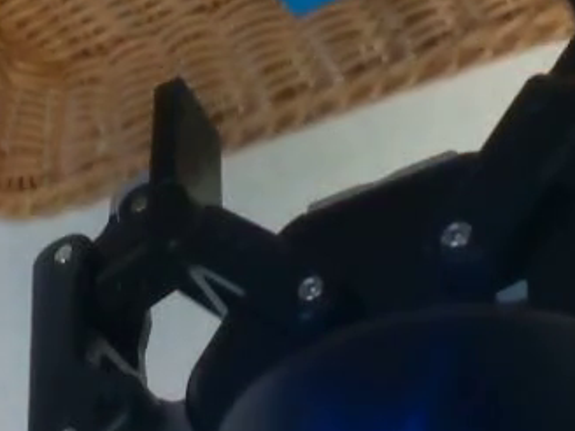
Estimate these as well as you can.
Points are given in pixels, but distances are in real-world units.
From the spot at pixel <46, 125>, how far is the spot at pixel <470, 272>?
10in
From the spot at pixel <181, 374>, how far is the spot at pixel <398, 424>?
16in
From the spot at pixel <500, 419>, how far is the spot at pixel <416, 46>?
9in
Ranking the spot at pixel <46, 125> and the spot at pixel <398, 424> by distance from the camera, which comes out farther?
the spot at pixel <46, 125>
